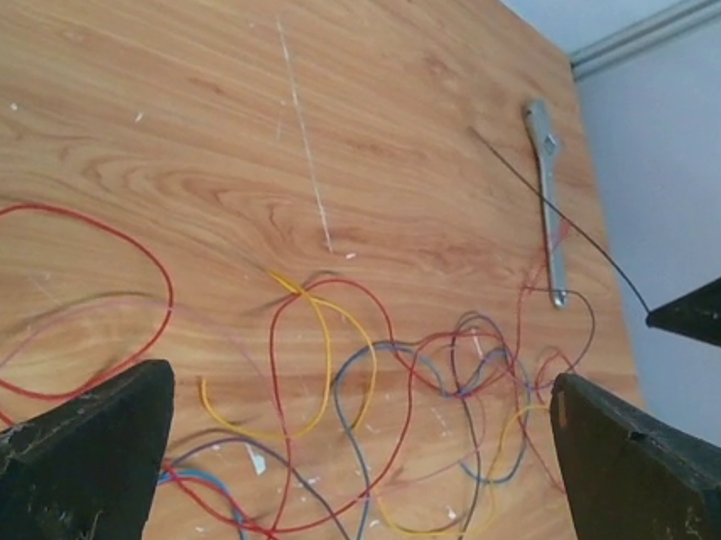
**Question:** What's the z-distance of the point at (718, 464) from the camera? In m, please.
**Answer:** 0.090 meters

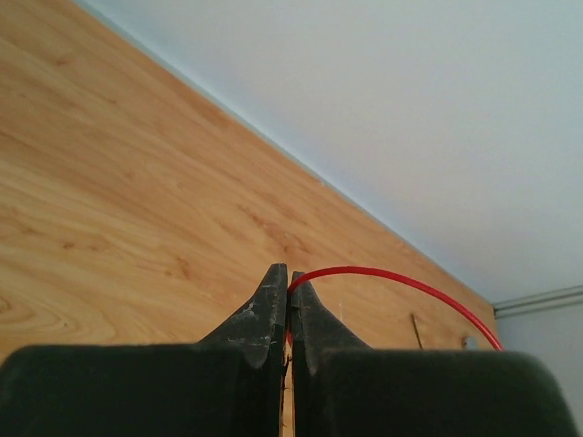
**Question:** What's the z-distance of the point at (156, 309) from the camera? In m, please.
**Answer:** 0.376 meters

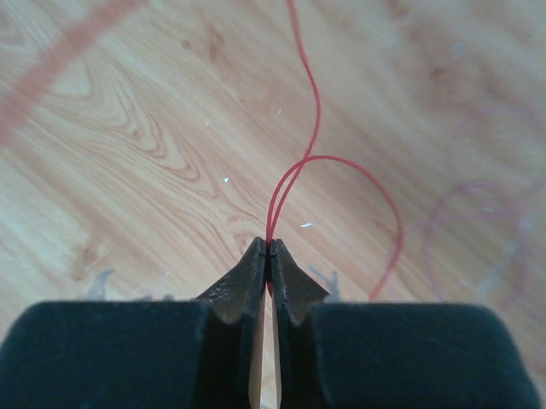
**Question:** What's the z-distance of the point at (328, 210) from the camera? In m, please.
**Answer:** 0.233 meters

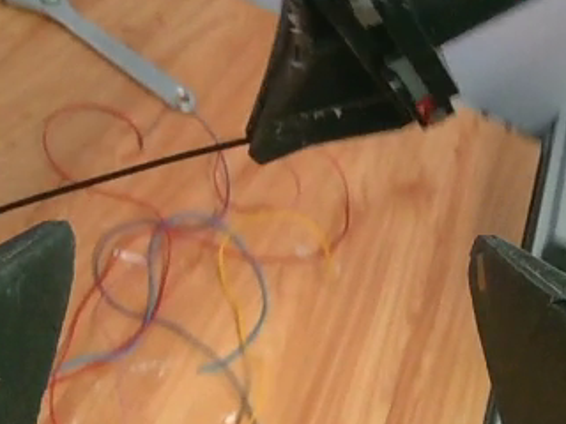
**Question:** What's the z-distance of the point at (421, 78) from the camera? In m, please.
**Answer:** 0.264 meters

